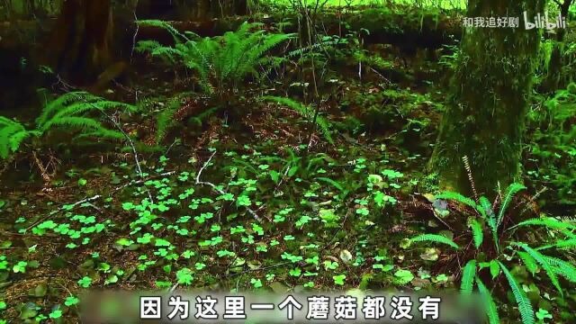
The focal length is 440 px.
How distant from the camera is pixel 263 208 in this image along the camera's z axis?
11.0ft

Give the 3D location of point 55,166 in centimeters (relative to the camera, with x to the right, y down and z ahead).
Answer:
(-204, 4, 387)

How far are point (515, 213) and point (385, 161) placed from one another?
113cm

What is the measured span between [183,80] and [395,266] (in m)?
3.44

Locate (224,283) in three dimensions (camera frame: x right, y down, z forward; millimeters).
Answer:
(-396, 762, 2752)

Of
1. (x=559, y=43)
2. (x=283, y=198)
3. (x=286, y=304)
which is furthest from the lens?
(x=559, y=43)

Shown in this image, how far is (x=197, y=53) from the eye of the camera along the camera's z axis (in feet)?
14.7

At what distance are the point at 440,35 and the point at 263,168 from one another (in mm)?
2920

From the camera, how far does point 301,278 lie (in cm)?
277

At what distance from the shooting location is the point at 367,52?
518 cm

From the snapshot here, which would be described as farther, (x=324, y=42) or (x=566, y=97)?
(x=324, y=42)

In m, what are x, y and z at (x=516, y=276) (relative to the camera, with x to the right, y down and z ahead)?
(1.38, 0.69, 2.67)

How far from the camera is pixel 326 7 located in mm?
5898

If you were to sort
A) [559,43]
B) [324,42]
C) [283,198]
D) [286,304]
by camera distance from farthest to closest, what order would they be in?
1. [324,42]
2. [559,43]
3. [283,198]
4. [286,304]

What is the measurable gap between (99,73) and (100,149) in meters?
1.40

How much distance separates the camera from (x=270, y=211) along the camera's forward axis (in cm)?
333

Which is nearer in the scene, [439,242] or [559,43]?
[439,242]

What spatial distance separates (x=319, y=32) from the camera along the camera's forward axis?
537 cm

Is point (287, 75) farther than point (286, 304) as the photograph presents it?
Yes

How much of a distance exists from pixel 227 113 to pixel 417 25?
255 cm

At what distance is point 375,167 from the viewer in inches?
146

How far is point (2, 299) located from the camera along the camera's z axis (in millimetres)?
2609

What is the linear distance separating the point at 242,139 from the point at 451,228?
211cm
